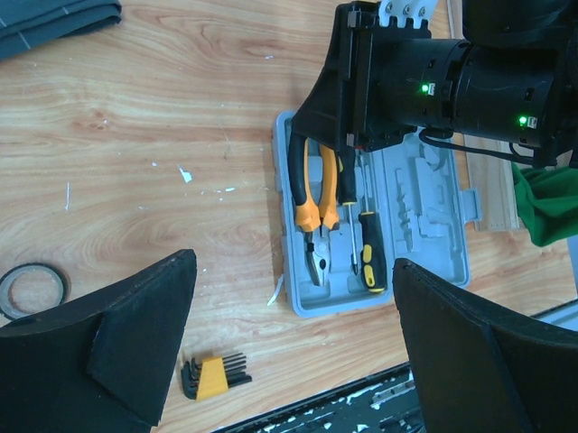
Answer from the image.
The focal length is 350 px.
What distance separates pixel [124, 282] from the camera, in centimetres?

around 10.5 centimetres

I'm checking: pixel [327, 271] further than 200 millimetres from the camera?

yes

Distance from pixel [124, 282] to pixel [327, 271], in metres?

around 0.261 metres

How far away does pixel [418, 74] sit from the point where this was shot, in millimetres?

around 216 millimetres

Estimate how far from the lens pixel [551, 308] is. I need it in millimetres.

around 558 millimetres

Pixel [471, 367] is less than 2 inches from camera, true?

no

